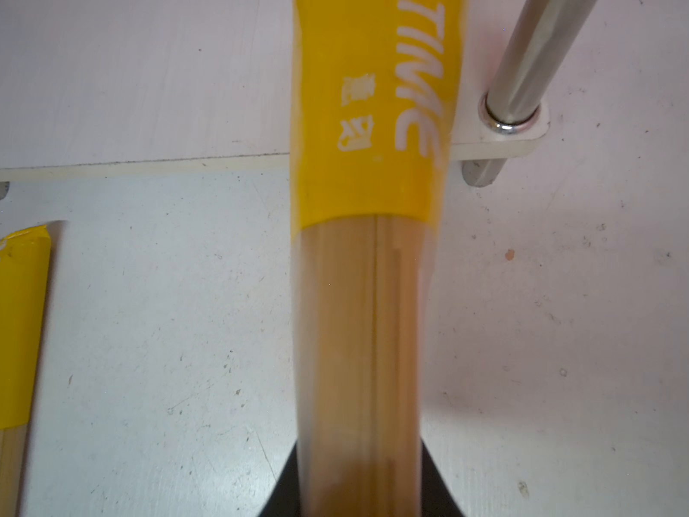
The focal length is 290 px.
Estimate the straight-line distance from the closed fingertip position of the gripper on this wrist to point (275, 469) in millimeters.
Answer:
144

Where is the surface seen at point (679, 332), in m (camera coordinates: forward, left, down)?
(0.175, -0.210, 0.043)

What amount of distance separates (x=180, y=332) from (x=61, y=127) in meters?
0.162

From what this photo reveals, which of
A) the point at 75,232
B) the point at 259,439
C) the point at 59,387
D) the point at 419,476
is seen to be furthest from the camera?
the point at 75,232

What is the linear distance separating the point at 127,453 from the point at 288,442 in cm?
12.4

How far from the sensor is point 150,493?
0.211 m

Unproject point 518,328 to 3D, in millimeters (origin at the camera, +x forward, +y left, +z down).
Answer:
(191, -118, 44)

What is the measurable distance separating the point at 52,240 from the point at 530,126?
387 mm

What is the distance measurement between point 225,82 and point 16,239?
221 mm

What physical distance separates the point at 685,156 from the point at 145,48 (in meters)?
0.390

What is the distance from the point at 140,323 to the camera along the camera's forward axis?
0.239m

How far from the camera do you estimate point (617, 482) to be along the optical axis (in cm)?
16.5

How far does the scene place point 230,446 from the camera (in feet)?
0.683

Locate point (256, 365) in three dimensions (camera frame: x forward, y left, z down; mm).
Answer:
(217, 64, 74)

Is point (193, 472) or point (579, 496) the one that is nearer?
point (579, 496)

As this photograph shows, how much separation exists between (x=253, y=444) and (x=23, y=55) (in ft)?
1.105

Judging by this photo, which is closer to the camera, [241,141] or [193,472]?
[241,141]

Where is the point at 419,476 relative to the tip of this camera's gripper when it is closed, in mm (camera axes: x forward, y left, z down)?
(-32, -14, -6)

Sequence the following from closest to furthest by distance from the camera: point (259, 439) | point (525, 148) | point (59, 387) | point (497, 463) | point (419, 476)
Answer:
1. point (419, 476)
2. point (525, 148)
3. point (497, 463)
4. point (259, 439)
5. point (59, 387)

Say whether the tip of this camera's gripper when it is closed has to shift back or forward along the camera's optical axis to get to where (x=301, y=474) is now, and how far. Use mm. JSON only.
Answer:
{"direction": "back", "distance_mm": 30}

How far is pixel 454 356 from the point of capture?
0.640 feet

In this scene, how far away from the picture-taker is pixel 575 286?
0.190 m

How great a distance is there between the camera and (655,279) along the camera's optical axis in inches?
7.19

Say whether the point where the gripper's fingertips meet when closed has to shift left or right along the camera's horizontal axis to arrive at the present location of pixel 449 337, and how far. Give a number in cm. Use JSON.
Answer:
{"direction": "right", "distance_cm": 7.1}

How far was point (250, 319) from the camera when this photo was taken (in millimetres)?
225

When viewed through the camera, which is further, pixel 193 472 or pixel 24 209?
pixel 24 209

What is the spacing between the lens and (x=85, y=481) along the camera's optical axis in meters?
0.220
